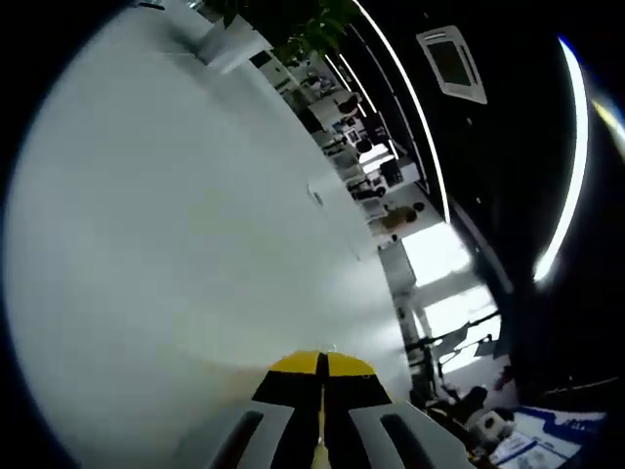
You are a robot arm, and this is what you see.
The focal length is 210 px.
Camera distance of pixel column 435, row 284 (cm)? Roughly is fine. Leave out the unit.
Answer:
453
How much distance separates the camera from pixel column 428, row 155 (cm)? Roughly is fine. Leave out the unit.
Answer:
456
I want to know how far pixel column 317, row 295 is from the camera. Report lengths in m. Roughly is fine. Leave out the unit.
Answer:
0.31
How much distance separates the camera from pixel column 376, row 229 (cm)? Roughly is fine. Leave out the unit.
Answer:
360
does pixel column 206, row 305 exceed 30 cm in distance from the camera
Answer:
no
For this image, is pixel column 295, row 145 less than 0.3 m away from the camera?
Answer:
no
